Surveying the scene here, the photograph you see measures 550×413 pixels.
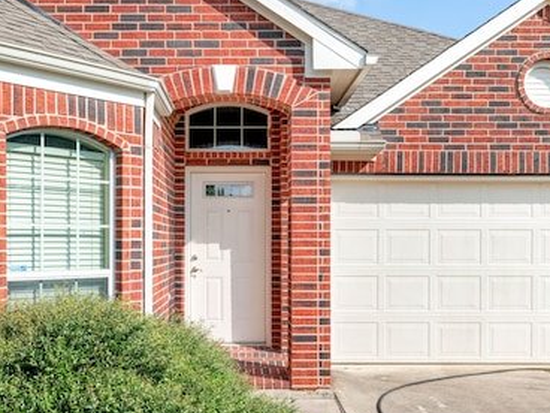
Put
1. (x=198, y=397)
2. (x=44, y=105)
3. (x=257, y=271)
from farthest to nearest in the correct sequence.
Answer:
(x=257, y=271)
(x=44, y=105)
(x=198, y=397)

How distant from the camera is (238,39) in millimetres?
6255

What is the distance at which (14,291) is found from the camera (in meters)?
4.71

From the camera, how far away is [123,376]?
9.46 ft

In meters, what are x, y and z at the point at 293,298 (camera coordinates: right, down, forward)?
(0.19, 0.97, 6.11)

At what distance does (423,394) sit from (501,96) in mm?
3875

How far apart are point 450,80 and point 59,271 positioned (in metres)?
5.31

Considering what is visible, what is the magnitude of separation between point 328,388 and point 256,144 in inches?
126

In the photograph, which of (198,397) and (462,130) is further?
(462,130)

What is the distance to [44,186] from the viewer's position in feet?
16.1

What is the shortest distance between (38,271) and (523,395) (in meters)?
5.09

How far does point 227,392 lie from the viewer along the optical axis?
10.8ft

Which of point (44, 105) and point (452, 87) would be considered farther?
point (452, 87)

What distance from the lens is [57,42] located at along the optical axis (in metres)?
5.26

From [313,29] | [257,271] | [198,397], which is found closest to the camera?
[198,397]

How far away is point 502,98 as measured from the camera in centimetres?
764

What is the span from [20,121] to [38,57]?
1.77ft

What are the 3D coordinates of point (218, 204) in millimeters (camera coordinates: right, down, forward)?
(-737, -23, 7565)

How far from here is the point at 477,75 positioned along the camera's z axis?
7.64 meters

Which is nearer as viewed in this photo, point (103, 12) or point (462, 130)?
point (103, 12)

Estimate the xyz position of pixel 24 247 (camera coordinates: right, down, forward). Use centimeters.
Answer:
(-212, 35, 480)

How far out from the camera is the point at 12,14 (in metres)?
5.45

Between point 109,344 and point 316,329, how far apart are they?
328cm
